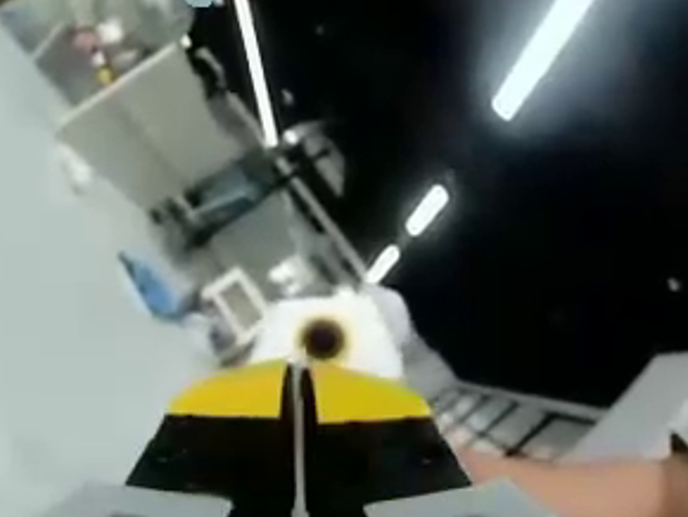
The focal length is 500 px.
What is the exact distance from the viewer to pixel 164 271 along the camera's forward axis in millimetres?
1421

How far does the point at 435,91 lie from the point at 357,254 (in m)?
2.69

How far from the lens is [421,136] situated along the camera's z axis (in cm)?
409.8

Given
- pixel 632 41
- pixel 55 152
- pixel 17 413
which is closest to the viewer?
pixel 17 413

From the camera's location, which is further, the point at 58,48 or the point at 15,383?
the point at 58,48

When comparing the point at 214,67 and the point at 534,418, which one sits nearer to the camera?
the point at 534,418

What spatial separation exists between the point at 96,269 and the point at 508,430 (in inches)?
176.67

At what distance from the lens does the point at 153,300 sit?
101.7 cm

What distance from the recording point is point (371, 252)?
5.82 m

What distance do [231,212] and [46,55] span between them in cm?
115.2

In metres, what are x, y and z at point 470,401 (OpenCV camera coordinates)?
(1.412, 1.632, 5.350)

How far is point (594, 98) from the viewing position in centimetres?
252.1

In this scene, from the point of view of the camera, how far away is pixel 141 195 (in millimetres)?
1572

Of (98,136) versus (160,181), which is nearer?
(98,136)

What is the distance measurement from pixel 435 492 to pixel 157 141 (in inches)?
57.18

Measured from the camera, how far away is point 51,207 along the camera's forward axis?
0.74 m

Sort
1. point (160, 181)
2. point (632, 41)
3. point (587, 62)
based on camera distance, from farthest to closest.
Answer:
point (587, 62), point (632, 41), point (160, 181)

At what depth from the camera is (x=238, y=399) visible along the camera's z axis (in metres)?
0.10

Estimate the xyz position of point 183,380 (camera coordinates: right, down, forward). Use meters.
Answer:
(-0.293, 0.241, 0.906)

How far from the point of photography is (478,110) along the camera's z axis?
3.36m

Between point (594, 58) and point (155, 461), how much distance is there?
112.73 inches

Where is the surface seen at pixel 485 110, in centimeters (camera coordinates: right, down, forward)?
(99.8, -98.8, 330.1)

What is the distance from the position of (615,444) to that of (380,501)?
275.6 centimetres
